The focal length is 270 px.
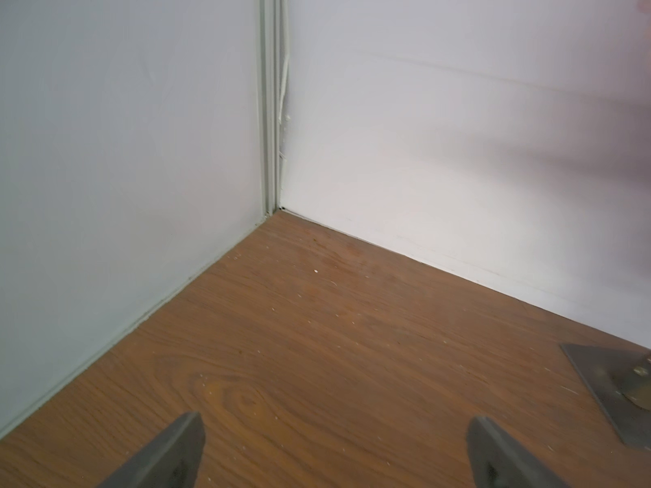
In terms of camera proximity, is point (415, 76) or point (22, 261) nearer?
point (22, 261)

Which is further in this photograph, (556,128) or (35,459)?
(556,128)

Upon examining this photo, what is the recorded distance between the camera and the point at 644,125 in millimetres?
364

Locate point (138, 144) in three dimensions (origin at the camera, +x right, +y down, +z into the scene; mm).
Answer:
(-232, -113, 355)

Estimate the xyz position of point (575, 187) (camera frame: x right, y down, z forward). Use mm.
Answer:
(382, -80, 417)

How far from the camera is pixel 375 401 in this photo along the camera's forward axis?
0.33 meters

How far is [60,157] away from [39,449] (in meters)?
0.26

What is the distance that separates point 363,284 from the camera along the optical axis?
1.579 feet

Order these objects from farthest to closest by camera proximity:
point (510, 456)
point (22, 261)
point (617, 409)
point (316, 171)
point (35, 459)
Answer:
point (316, 171) → point (617, 409) → point (22, 261) → point (35, 459) → point (510, 456)

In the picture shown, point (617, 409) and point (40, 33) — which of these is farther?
point (617, 409)

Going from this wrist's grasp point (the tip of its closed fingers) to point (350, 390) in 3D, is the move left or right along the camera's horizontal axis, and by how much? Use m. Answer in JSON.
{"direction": "right", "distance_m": 0.030}

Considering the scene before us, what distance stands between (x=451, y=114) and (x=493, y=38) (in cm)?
9.4

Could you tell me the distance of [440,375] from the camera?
36.8cm

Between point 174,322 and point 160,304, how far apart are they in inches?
3.25

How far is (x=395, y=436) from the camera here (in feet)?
0.98

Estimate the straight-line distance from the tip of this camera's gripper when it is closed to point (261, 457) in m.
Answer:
0.24

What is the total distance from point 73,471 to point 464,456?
1.277 feet

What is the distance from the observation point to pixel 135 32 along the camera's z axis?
0.32 meters

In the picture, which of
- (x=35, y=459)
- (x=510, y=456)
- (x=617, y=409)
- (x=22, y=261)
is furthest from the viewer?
(x=617, y=409)

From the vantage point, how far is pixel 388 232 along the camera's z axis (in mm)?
573

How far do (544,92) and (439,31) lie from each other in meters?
0.17

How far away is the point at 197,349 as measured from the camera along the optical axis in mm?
344

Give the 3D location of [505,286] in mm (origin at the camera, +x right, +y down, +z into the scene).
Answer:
(349, 79, 518)

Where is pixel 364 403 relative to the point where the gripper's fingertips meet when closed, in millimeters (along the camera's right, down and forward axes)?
(45, 126, 231)

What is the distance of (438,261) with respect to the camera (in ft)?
1.81

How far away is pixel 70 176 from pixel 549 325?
729 mm

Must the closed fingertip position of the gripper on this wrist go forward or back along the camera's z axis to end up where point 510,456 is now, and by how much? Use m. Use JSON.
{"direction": "back", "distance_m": 0.024}
